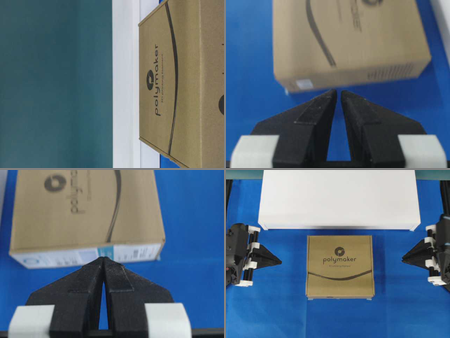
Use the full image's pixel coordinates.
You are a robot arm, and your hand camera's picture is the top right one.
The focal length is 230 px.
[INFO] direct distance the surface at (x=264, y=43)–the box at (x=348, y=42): 161 millimeters
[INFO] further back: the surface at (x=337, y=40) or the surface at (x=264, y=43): The surface at (x=264, y=43)
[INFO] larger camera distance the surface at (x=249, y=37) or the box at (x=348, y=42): The surface at (x=249, y=37)
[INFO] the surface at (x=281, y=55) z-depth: 302 millimeters
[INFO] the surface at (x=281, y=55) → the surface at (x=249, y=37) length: 126 millimeters
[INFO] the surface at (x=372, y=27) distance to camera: 307 millimeters
